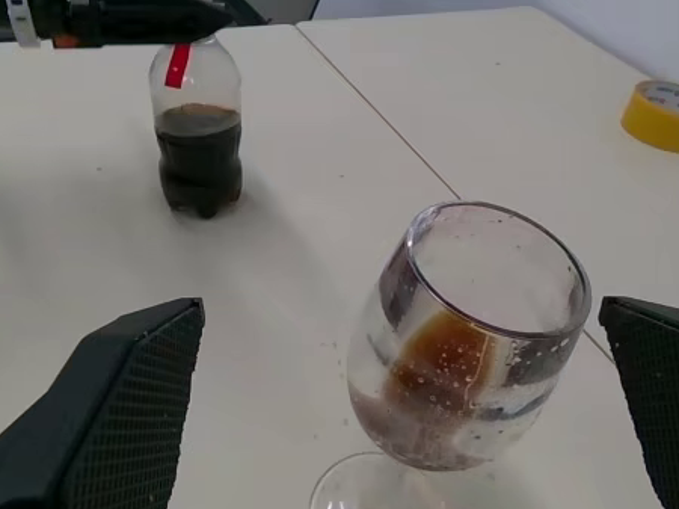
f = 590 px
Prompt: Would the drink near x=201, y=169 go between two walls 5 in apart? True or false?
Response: true

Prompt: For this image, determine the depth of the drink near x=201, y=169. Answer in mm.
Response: Around 405 mm.

